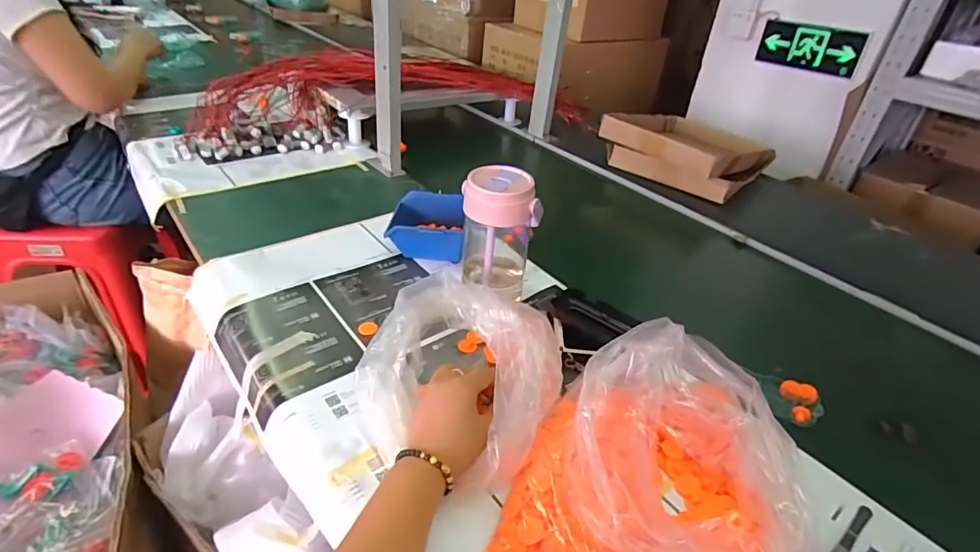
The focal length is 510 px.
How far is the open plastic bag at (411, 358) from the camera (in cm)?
51.8
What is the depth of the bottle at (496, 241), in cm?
64.7
